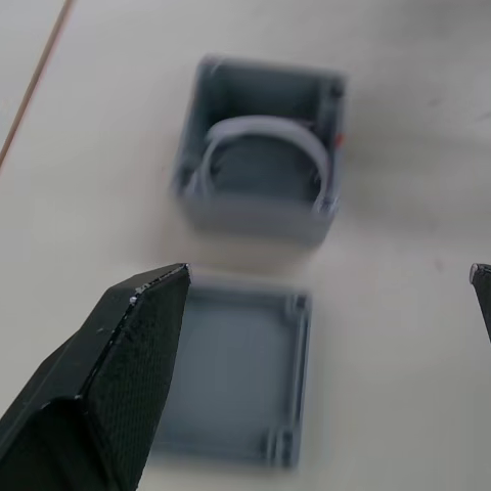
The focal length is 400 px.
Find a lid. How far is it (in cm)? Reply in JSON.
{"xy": [234, 373], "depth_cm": 17.8}
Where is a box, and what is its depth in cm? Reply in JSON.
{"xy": [260, 164], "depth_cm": 21.4}
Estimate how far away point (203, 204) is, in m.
0.178
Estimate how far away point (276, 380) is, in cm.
17.8
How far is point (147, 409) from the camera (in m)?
0.072
